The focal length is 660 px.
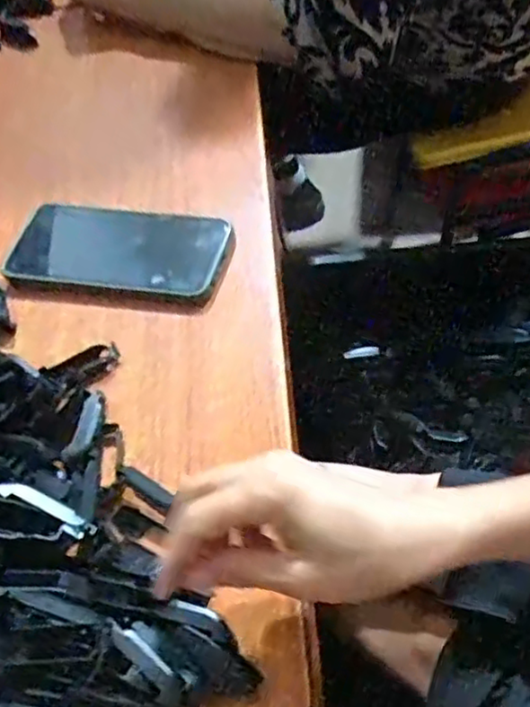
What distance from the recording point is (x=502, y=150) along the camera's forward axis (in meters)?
0.80

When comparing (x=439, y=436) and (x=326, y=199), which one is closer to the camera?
(x=439, y=436)

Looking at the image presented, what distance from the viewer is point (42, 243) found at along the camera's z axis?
54.3 centimetres

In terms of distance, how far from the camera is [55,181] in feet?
2.00

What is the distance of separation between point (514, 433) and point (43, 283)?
542 millimetres

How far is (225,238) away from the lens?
51.6 cm

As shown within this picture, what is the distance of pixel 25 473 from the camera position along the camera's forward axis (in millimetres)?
401

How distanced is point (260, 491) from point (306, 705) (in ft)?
0.42

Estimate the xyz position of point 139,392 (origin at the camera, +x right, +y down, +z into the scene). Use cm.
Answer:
(-8.0, 2.8, 45.7)

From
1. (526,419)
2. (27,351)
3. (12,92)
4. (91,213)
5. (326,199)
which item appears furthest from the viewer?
(326,199)

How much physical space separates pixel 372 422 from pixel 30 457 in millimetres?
514

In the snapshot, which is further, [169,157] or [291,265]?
[291,265]

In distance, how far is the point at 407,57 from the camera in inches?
27.85

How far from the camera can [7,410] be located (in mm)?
421

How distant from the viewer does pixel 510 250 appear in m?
0.85

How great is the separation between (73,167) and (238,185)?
15.6 cm

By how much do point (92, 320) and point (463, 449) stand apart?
48.7 centimetres

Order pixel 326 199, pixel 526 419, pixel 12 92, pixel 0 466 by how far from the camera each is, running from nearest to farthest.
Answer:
pixel 0 466 → pixel 12 92 → pixel 526 419 → pixel 326 199

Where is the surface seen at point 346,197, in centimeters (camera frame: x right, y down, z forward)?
(16.7, -30.3, 131.0)

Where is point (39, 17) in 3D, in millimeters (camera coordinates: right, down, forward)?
(-226, -345, 762)

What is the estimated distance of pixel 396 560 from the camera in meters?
0.27

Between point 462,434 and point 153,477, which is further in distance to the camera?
point 462,434

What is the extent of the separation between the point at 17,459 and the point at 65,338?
11.8 centimetres
